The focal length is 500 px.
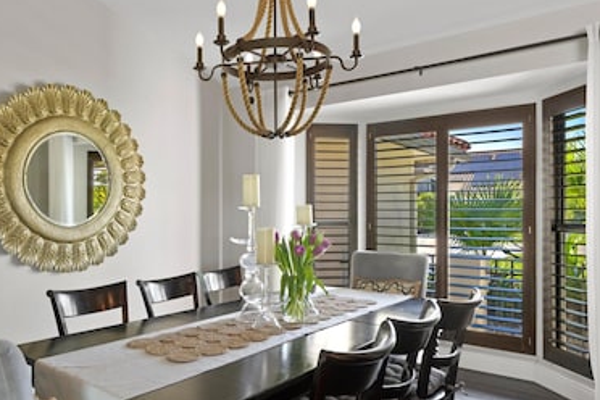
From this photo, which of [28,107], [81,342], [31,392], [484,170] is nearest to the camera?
[31,392]

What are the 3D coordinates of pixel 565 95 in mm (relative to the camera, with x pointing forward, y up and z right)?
(3721, 715, 1797)

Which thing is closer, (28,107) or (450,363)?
(450,363)

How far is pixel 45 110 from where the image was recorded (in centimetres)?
308

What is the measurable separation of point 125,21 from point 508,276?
3560 mm

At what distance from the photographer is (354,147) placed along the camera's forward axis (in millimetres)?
4754

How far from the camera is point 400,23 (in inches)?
142

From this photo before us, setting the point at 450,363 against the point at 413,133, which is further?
the point at 413,133

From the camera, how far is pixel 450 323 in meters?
2.24

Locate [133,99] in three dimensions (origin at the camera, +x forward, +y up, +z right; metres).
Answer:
(3.77, 0.79, -1.31)

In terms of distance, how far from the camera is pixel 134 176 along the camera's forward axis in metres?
3.67

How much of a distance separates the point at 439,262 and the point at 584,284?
106 cm

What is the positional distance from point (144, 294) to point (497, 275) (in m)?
2.84

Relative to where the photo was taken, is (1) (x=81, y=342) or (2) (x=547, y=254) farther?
(2) (x=547, y=254)

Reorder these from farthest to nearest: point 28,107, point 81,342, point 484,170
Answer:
point 484,170 → point 28,107 → point 81,342

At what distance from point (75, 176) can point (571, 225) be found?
135 inches

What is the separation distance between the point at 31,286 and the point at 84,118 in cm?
119

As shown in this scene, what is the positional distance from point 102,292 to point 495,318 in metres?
3.10

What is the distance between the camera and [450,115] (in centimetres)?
436

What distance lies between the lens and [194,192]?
432cm

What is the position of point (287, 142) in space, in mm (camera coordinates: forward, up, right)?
(4378, 499, -127)

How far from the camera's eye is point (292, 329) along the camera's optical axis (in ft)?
7.14

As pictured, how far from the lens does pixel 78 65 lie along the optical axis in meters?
3.37
